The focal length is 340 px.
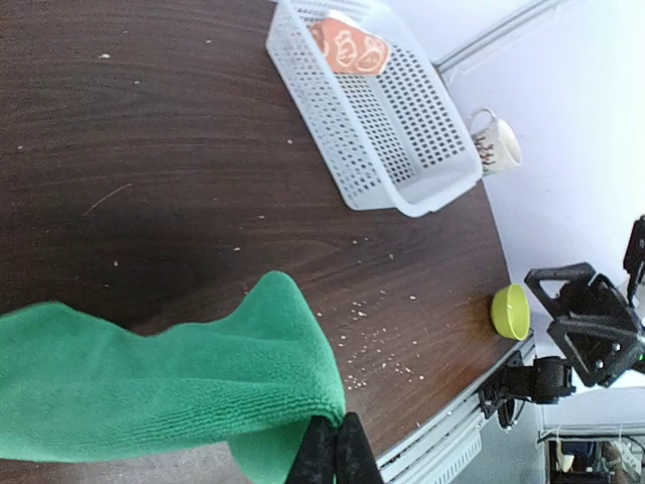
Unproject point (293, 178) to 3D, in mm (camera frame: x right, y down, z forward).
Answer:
(-44, -87, 397)

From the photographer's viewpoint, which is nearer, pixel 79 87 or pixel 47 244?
pixel 47 244

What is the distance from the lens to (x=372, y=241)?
452 millimetres

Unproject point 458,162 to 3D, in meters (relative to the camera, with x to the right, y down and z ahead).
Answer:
(0.205, -0.144, 0.508)

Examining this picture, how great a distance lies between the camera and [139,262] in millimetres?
271

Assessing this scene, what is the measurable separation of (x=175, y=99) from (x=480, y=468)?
2.417ft

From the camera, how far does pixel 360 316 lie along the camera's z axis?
0.409 meters

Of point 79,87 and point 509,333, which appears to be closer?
point 79,87

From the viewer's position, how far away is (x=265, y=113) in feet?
1.293

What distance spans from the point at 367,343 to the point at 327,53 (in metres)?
0.399

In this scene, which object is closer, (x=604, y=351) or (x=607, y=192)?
(x=604, y=351)

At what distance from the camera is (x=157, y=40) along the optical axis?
32.1 cm

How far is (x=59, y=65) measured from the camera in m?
0.243

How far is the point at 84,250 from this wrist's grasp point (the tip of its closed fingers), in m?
0.267

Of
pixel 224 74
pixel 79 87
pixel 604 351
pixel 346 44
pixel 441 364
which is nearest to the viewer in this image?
pixel 604 351

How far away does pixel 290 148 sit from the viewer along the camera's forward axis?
1.331ft

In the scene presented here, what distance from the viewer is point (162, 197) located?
29.6 centimetres

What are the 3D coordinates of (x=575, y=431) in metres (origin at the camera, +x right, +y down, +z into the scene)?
(0.616, 0.449, 0.617)

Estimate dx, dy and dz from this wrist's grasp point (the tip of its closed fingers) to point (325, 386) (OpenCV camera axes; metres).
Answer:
(-0.003, -0.014, 0.001)

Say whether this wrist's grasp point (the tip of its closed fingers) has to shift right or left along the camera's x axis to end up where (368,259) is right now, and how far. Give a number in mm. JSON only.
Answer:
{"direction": "right", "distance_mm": 47}

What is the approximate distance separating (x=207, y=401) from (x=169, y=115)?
0.325 m

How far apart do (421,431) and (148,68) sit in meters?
0.587

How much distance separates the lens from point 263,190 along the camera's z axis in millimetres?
368

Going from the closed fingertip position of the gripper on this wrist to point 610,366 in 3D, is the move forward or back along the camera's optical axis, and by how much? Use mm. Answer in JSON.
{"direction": "forward", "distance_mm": 104}

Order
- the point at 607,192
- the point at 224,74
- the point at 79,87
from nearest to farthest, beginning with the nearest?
the point at 79,87
the point at 224,74
the point at 607,192

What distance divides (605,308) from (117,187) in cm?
45.9

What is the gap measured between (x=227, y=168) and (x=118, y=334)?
20.5 centimetres
